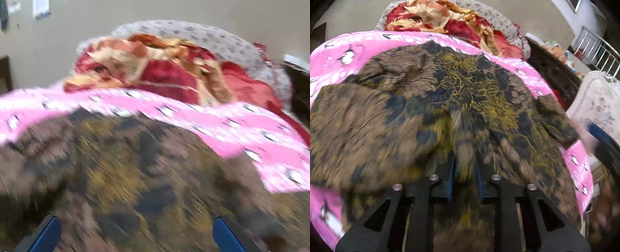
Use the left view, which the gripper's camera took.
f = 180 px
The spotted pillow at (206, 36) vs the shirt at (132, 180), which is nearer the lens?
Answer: shirt
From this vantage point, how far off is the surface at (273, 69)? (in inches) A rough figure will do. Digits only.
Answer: 36
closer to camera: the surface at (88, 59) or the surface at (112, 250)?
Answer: surface at (112, 250)
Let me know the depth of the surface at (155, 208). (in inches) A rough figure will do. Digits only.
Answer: 9
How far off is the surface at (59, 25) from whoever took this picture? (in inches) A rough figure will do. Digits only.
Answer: 46
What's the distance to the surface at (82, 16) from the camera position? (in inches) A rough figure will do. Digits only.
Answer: 44
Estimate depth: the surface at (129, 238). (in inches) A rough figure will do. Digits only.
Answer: 8
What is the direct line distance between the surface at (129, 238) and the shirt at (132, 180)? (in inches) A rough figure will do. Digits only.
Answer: 4
